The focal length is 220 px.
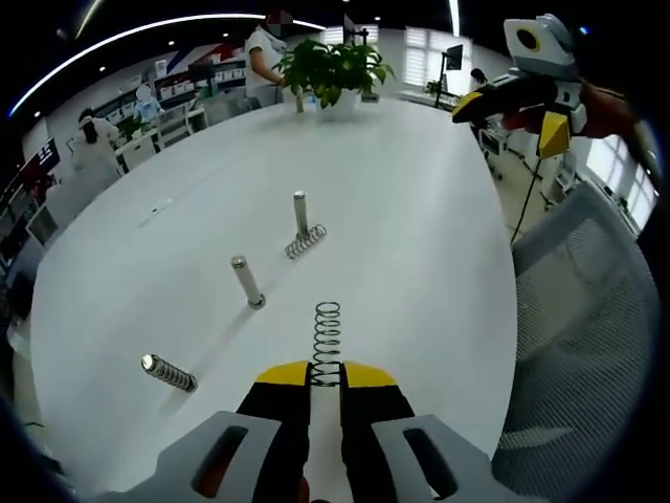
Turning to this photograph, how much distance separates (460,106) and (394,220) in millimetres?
166

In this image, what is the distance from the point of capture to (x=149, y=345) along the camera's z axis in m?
0.158

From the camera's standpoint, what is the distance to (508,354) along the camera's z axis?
0.147 meters

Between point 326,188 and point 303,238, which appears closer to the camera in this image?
point 303,238

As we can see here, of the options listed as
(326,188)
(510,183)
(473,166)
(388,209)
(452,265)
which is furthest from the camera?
(510,183)

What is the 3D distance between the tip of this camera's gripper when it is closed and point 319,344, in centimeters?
5.6

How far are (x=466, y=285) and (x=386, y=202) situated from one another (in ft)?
0.528

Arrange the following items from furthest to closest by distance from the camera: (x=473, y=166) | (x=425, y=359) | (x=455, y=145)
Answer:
(x=455, y=145) > (x=473, y=166) > (x=425, y=359)

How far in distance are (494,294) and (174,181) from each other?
0.631m

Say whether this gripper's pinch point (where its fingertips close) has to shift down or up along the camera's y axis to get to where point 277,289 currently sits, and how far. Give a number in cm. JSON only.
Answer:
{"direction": "up", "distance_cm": 3.2}

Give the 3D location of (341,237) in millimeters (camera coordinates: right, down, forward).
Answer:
(14, -28, 254)

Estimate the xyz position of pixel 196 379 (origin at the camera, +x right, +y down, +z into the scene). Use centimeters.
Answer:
(-11.3, 10.0, 14.4)

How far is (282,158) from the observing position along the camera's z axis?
1.393 ft

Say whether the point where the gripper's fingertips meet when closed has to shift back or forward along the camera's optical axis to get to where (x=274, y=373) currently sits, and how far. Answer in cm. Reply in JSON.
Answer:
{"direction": "back", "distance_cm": 3.0}

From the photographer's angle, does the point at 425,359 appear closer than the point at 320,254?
Yes

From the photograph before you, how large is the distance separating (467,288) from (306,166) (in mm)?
342

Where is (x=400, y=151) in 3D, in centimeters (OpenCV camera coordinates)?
(16.7, -25.9, 45.5)

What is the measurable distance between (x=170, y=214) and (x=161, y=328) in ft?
0.759

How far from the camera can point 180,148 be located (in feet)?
2.082

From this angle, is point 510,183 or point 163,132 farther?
point 510,183

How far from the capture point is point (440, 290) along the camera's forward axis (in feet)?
0.661

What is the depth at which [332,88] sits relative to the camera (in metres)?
0.549

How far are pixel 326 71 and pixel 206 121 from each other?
8.165ft

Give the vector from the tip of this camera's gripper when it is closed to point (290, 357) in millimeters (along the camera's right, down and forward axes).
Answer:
(-34, 18, 47)

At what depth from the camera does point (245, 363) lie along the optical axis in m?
0.158

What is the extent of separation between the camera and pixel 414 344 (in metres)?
0.167

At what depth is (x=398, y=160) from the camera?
41.4cm
